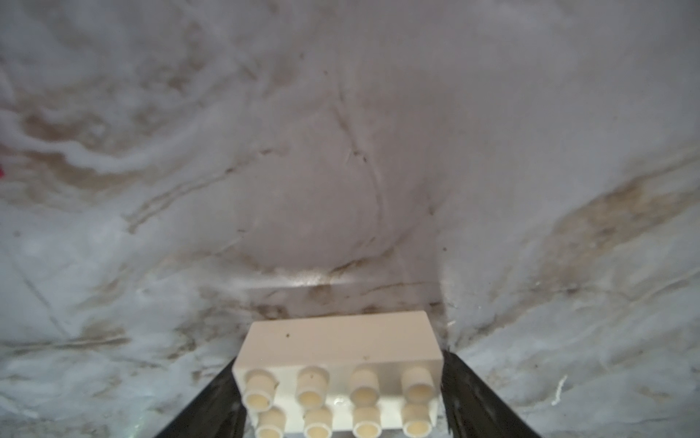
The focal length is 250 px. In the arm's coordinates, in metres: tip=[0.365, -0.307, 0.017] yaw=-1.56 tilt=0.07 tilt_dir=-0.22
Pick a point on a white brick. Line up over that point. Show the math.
White brick: at (340, 341)
Going straight down, the gripper lands at: (346, 367)
Gap right in the image ≈ -0.002 m
Gap up in the image ≈ 0.021 m
Image right, in the arm's axes = (cos(yaw), sin(yaw)) = (cos(-1.56), sin(-1.56)) = (0.011, -1.000)
Image up, in the arm's axes = (-sin(yaw), cos(yaw)) = (1.000, 0.011)
Move = gap right × image right + gap up × image up = -0.002 × (0.011, -1.000) + 0.021 × (1.000, 0.011) = (0.021, 0.002) m
Goal = tip + move = (0.365, -0.307) + (0.021, 0.002) = (0.386, -0.305) m
Distance to move = √(0.021² + 0.002²) = 0.021 m
Lined up to begin with (within 0.02 m)? 0.021 ≥ 0.02, so no
